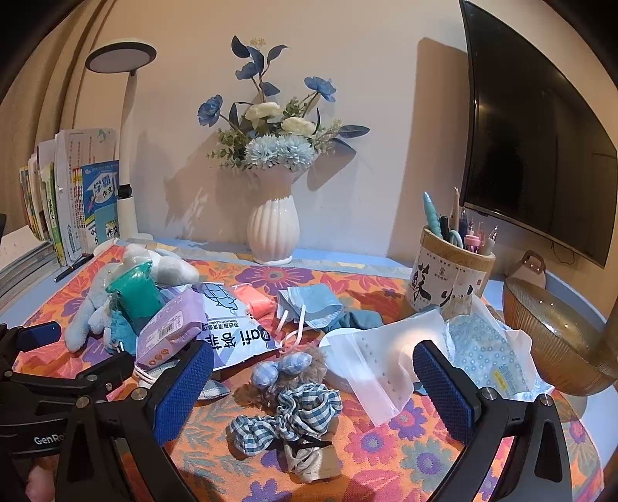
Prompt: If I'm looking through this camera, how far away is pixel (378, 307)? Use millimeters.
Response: Approximately 313 millimeters.

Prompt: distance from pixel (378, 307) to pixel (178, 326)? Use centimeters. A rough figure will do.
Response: Approximately 25 centimeters.

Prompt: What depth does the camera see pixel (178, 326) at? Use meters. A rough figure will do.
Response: Approximately 0.15 meters.

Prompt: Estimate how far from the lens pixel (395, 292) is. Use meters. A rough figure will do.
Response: Approximately 0.35 meters.

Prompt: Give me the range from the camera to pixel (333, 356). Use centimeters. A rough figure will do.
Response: Approximately 20 centimeters.

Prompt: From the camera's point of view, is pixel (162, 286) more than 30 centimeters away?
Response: No.

